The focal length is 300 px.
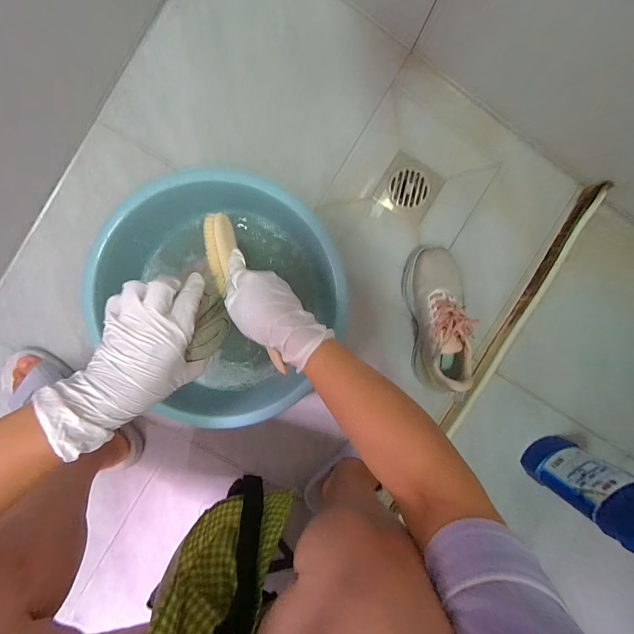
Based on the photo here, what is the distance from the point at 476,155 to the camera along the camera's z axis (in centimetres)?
55.3

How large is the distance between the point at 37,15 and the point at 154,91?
5.55 inches

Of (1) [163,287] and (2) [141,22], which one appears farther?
(2) [141,22]

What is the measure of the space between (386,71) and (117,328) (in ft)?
1.916

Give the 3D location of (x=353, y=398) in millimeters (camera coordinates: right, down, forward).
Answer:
(35, 78, 287)

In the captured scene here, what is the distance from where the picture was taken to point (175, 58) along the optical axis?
0.480 m

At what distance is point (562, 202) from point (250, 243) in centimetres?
59.4

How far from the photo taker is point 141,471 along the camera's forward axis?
20.74 inches

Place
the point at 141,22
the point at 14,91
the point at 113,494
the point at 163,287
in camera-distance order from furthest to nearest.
the point at 113,494 > the point at 141,22 > the point at 14,91 > the point at 163,287

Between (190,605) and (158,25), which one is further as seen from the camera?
(158,25)

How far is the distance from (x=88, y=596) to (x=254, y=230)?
71.7cm

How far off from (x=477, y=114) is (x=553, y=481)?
2.222 ft

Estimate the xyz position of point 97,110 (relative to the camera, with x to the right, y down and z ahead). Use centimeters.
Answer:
(-34.7, -32.7, 47.4)

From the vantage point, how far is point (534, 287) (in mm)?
558

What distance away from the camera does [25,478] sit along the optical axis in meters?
0.216

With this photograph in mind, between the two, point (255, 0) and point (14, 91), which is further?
point (255, 0)

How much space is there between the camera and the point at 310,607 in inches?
7.89

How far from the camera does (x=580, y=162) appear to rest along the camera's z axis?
578mm

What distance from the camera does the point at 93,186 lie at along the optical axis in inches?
19.65

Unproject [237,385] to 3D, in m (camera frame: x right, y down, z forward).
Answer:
(-0.129, 0.112, 0.488)

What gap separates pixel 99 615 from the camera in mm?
542

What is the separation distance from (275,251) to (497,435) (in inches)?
24.40

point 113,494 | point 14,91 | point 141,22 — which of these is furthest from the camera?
point 113,494
